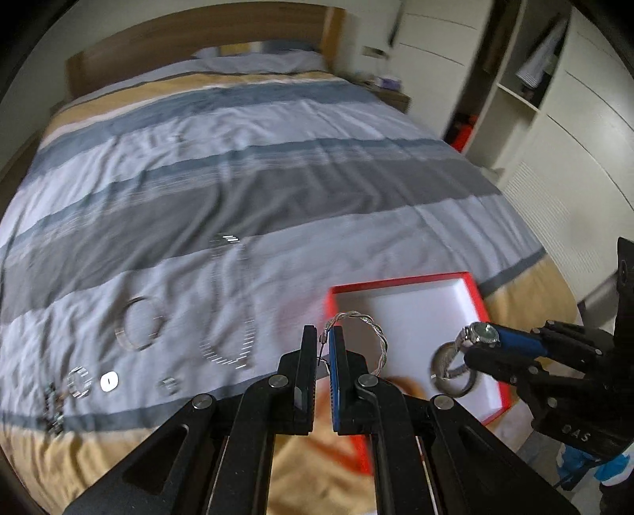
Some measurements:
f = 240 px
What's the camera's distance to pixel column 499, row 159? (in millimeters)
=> Around 1342 mm
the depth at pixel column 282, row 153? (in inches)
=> Around 18.0 in
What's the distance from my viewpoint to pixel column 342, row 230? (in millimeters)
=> Around 350 mm
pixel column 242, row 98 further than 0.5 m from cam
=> Yes
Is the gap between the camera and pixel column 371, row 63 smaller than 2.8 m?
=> Yes
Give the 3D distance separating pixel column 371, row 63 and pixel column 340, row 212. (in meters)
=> Around 1.826 m
